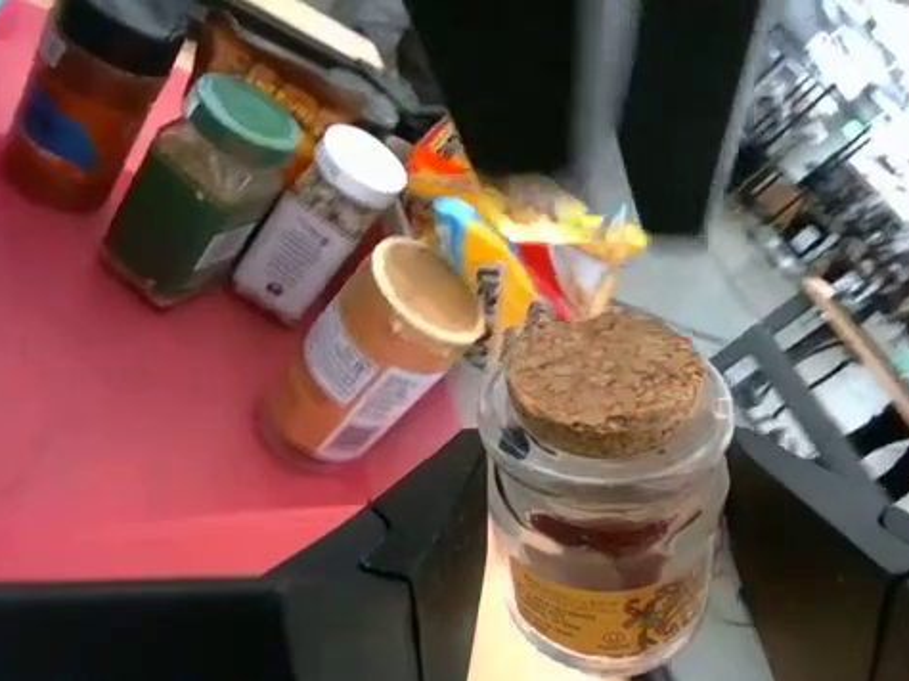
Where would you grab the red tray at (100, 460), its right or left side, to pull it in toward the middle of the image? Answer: right
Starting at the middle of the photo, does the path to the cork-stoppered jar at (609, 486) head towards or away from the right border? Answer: towards
